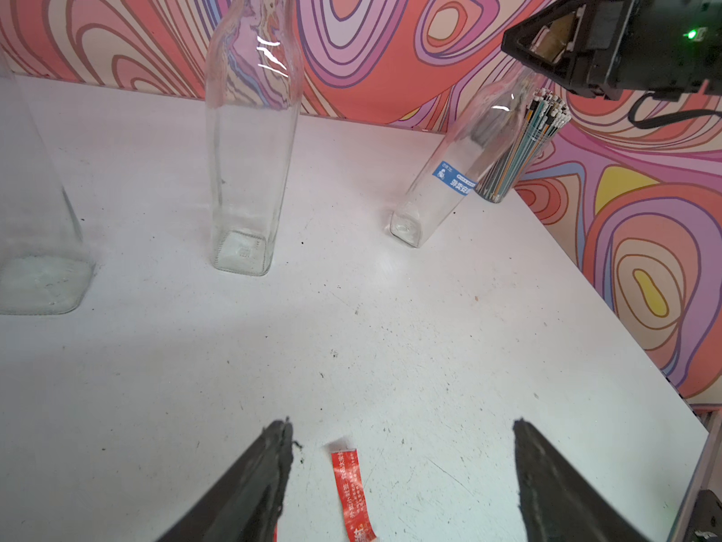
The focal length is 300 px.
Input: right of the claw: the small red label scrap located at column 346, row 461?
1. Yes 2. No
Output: 2
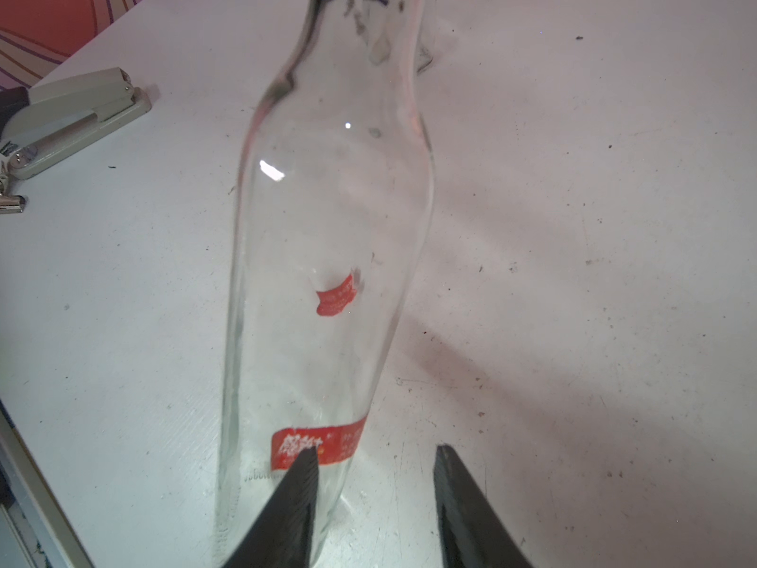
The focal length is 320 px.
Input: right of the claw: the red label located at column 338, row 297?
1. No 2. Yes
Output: 1
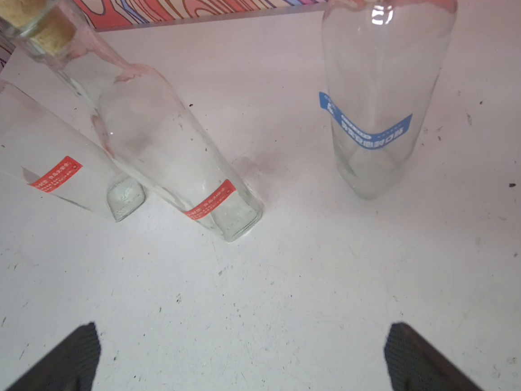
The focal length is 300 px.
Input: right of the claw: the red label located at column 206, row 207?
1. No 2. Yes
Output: 1
